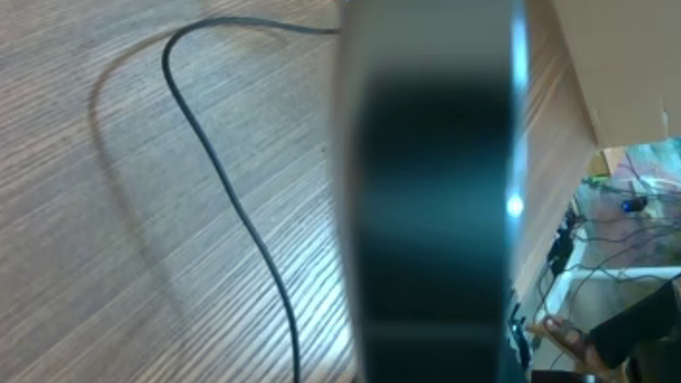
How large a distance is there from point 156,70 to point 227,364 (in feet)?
0.630

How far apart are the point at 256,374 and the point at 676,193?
7.404 ft

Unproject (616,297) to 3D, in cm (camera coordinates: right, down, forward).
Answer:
(101.1, 39.3, 220.2)

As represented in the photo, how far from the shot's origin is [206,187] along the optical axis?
0.423 meters

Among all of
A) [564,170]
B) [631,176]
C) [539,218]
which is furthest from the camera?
[631,176]

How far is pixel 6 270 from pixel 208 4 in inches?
7.96

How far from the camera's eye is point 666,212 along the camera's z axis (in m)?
2.240

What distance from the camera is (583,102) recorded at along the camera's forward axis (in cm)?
88.8

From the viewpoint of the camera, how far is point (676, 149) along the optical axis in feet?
7.339

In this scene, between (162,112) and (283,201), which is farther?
(283,201)

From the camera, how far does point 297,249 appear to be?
1.558 ft

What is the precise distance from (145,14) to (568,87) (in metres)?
0.635

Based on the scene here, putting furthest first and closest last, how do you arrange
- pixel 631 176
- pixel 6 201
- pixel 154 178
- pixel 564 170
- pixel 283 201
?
1. pixel 631 176
2. pixel 564 170
3. pixel 283 201
4. pixel 154 178
5. pixel 6 201

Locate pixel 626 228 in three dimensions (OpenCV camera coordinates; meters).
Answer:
(1.109, 0.148, 2.311)

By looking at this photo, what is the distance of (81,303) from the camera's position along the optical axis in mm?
365

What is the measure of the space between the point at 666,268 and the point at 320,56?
205.4 cm

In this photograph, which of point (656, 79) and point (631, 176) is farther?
point (631, 176)

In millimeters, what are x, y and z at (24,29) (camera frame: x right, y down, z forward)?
(-164, -86, 350)

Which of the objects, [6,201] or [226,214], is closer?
[6,201]

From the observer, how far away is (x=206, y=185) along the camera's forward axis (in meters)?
0.423

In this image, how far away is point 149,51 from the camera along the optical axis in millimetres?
400

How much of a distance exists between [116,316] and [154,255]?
3.9 cm

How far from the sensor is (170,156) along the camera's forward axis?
40.5 cm
